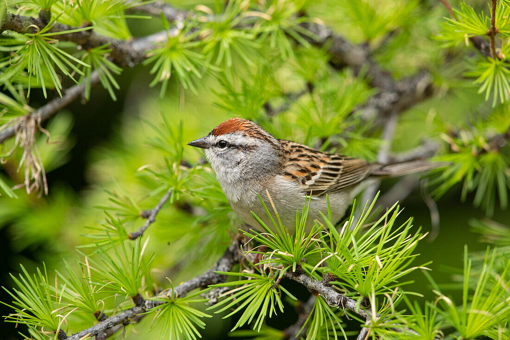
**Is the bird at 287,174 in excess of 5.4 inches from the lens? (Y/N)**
Y

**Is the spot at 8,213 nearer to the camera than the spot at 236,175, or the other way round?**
spot at 236,175

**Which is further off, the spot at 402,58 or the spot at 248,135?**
spot at 402,58

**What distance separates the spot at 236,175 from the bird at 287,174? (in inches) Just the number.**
1.1

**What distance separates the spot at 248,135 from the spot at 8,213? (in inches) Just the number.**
5.8

